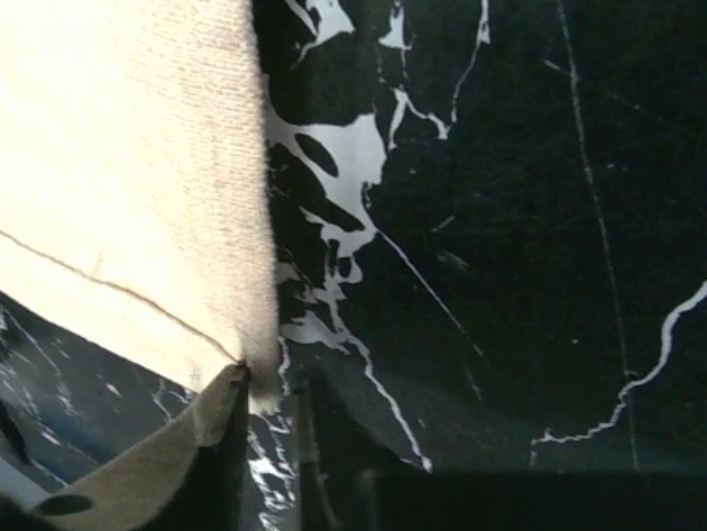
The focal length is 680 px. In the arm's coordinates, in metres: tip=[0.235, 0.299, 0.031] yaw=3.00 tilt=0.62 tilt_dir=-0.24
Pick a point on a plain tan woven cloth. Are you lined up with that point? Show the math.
Plain tan woven cloth: at (0, 64)
Where the gripper would land if it went straight down: (308, 333)
Gap right in the picture ≈ -0.078 m
Gap up in the picture ≈ 0.046 m
Picture right, in the arm's axes = (cos(yaw), sin(yaw)) = (cos(3.00), sin(3.00)) = (-0.990, 0.141)
Picture up, in the arm's axes = (-sin(yaw), cos(yaw)) = (-0.141, -0.990)
Move = gap right * picture right + gap up * picture up = -0.078 * (-0.990, 0.141) + 0.046 * (-0.141, -0.990) = (0.071, -0.057) m
New position = tip + move = (0.235, 0.299) + (0.071, -0.057) = (0.306, 0.242) m
Distance to move = sqrt(0.071^2 + (-0.057)^2) = 0.091 m
Lined up (within 0.02 m)? 0.091 >= 0.02, so no
